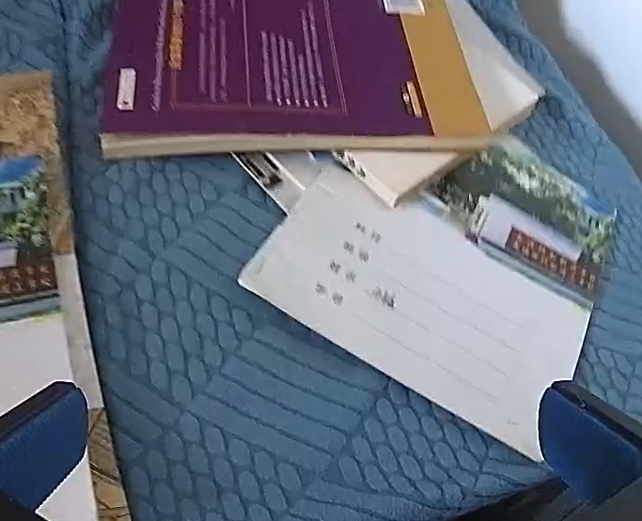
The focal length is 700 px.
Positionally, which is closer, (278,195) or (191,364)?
(191,364)

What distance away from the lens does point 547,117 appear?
483 mm

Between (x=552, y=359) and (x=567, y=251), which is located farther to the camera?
(x=567, y=251)

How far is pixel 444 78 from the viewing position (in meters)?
0.420

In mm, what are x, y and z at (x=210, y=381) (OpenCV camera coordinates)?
(-51, 56, 318)

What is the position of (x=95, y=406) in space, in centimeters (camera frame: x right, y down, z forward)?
(-9.6, 6.3, 28.8)

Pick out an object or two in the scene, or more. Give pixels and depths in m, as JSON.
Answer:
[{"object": "seat", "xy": [227, 376], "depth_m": 0.322}]

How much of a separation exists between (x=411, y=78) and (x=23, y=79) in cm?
23.1

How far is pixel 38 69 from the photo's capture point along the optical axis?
0.396m

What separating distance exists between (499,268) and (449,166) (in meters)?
0.069

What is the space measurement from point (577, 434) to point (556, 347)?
0.261 meters

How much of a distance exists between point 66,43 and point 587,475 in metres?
0.407

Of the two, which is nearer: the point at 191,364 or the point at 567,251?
the point at 191,364

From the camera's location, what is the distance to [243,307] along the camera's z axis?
344 mm

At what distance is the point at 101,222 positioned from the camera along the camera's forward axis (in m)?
0.351

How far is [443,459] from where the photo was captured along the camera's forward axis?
0.323 meters

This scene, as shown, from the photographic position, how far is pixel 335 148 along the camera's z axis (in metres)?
0.392

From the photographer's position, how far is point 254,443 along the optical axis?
30.7cm
